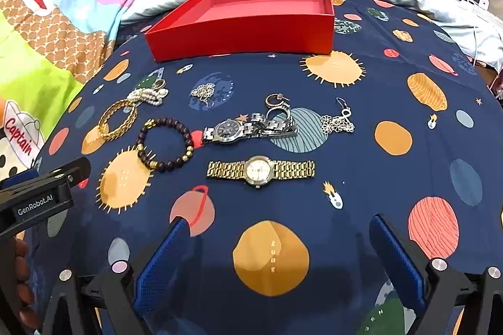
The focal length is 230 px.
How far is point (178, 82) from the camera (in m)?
0.234
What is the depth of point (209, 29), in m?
0.222
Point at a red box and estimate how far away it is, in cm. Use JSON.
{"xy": [266, 15], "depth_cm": 20.4}
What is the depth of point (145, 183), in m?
0.163
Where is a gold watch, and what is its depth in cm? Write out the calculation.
Location: (258, 170)
Edge pixels: (207, 171), (314, 171)
Size in pixels = 314 - 207 = 107 px
True size ≈ 7.8 cm
Distance = focal length * true size / size in pixels = 230 * 7.8 / 107 = 16.8 cm
